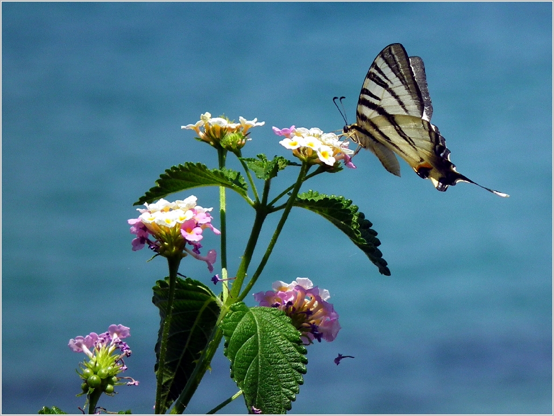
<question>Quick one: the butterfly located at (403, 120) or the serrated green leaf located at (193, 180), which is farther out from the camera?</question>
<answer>the butterfly</answer>
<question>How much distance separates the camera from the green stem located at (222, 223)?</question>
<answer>about 29.3 cm</answer>
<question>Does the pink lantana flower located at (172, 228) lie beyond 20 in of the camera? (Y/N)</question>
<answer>N</answer>
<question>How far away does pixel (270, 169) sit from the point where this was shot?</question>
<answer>about 28.1 cm</answer>
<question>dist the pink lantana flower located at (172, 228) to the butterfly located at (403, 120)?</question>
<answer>about 12.3 cm</answer>
